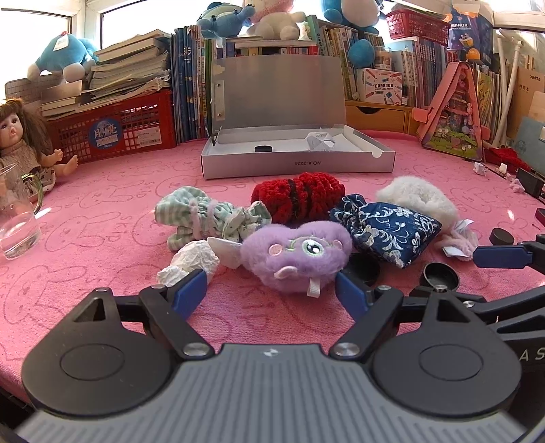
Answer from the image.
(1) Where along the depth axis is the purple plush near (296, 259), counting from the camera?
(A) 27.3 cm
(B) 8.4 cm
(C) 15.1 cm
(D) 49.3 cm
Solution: C
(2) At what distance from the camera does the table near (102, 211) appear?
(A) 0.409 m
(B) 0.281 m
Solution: B
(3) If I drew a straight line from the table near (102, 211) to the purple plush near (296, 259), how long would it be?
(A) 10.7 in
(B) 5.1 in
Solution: A
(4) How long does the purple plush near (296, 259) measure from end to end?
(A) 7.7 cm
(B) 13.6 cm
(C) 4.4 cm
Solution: A
